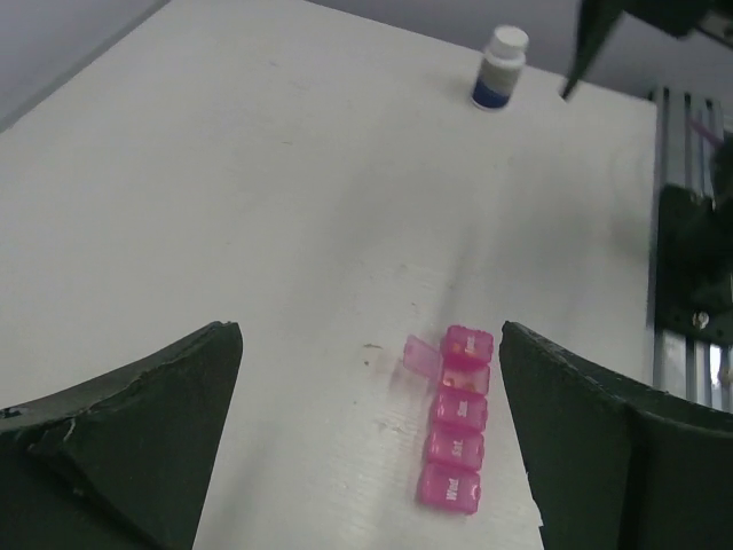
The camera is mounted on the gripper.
Question: Set the gripper width for the small white-capped bottle: how wide is it?
Answer: 4.7 cm

